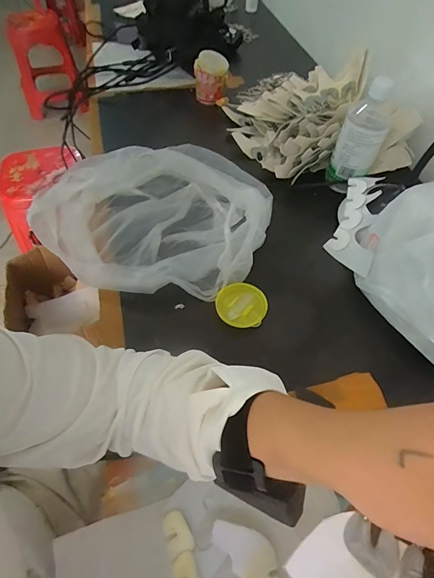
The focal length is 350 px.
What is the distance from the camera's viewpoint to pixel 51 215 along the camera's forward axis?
0.491 metres

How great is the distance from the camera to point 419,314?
0.417 m

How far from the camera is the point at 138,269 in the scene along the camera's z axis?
1.487 ft

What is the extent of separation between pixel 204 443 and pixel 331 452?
9.4 centimetres

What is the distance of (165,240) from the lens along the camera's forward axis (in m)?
0.524

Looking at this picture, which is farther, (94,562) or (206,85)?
(206,85)

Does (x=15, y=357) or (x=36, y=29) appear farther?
(x=36, y=29)

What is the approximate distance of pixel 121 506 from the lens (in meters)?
0.336

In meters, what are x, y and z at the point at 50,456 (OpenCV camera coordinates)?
(-0.140, 0.141, 0.293)

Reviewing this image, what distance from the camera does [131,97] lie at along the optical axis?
79.9 centimetres

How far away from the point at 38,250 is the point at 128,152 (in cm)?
60.8

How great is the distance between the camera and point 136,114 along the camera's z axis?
0.864 m

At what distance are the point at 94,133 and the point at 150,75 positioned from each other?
0.723 ft

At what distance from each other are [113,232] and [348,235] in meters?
0.354

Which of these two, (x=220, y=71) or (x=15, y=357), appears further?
(x=220, y=71)

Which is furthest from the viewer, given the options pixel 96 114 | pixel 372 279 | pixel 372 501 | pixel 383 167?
pixel 96 114

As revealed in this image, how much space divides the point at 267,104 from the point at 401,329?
0.455 metres

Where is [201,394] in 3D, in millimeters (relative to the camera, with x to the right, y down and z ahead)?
(-10, 72, 237)

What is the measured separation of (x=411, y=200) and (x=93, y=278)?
0.441 metres

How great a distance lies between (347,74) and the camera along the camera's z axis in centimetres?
63.2

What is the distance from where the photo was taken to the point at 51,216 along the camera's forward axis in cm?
49.1

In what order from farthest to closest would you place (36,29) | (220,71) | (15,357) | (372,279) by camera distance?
(36,29) → (220,71) → (372,279) → (15,357)

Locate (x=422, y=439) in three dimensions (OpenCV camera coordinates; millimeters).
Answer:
(92, 68, 157)
